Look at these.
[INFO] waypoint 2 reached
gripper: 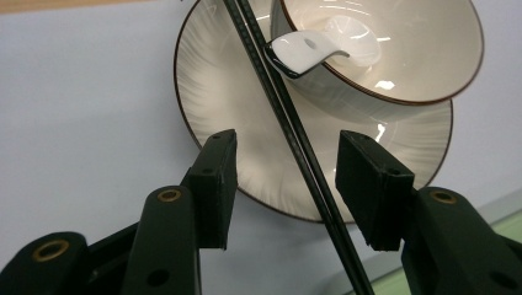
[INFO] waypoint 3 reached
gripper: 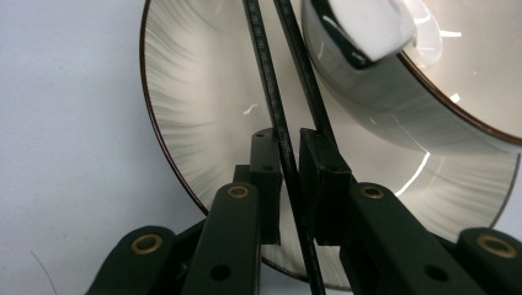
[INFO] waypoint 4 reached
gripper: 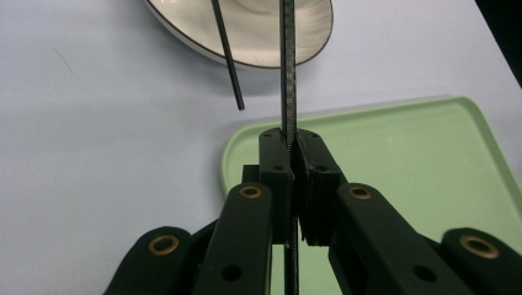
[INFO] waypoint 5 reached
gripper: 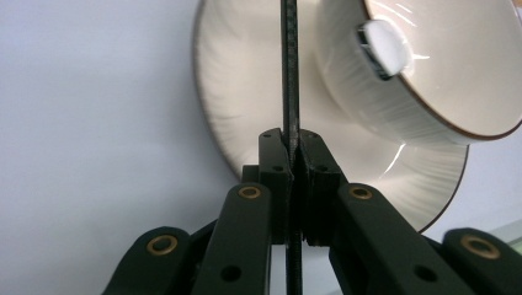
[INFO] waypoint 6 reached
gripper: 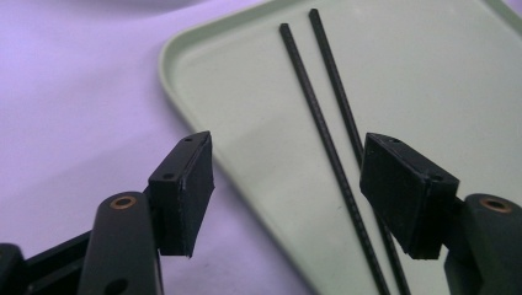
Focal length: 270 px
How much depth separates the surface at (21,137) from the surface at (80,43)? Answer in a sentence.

The depth of the surface at (80,43) exceeds that of the surface at (21,137) by 1.1 in.

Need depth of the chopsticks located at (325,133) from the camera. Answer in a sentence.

The chopsticks located at (325,133) is at a depth of 6.8 in.

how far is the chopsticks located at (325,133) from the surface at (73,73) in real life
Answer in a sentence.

The actual distance between the surface at (73,73) and the chopsticks located at (325,133) is close to 6.0 in.

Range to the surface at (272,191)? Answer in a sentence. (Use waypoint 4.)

The distance from the camera to the surface at (272,191) is 3.1 in.

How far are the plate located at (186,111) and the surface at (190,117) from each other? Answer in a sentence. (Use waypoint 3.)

Going straight from the plate located at (186,111) to the surface at (190,117) covers 0.1 in.

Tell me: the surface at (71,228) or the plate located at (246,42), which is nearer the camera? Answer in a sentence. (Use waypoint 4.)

Looking at the surface at (71,228) and the plate located at (246,42), what sits nearer the lens is the surface at (71,228).

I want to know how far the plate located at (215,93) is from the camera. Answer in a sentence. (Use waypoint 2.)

The camera is separated from the plate located at (215,93) by 6.9 in.

